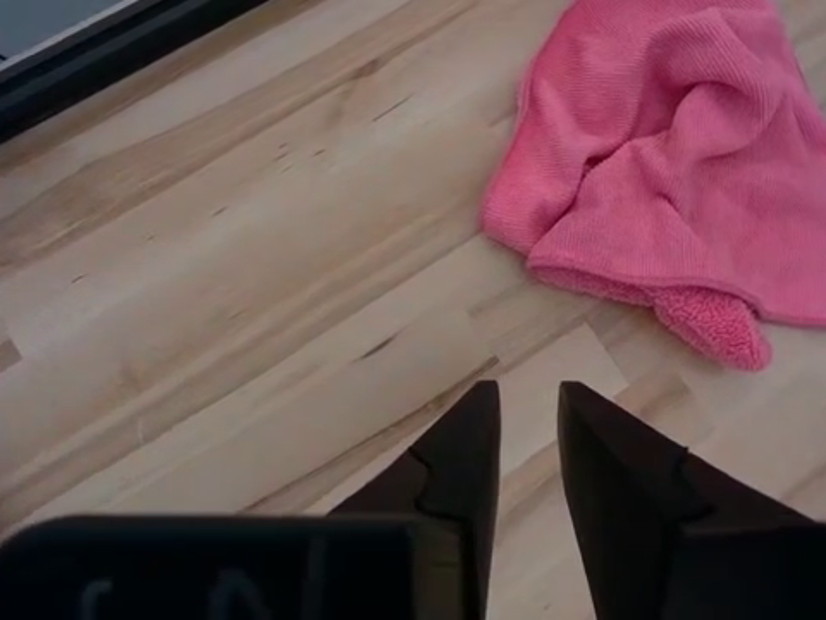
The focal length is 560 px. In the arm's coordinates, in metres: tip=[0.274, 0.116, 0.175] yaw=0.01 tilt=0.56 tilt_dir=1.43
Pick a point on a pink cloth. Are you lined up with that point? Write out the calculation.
Pink cloth: pixel (668, 195)
Going straight down, the gripper lands at: (466, 426)
Gap right in the image ≈ 0.100 m
Gap up in the image ≈ 0.115 m
Image right, in the arm's axes = (cos(yaw), sin(yaw)) = (cos(0.01), sin(0.01)) = (1.000, 0.010)
Image up, in the arm's axes = (-sin(yaw), cos(yaw)) = (-0.010, 1.000)
Move = gap right × image right + gap up × image up = 0.100 × (1.000, 0.010) + 0.115 × (-0.010, 1.000) = (0.099, 0.116) m
Target = tip + move = (0.274, 0.116) + (0.099, 0.116) = (0.373, 0.232) m
Distance to move = √(0.099² + 0.116²) = 0.153 m
Lined up (within 0.02 m)? 0.153 ≥ 0.02, so no
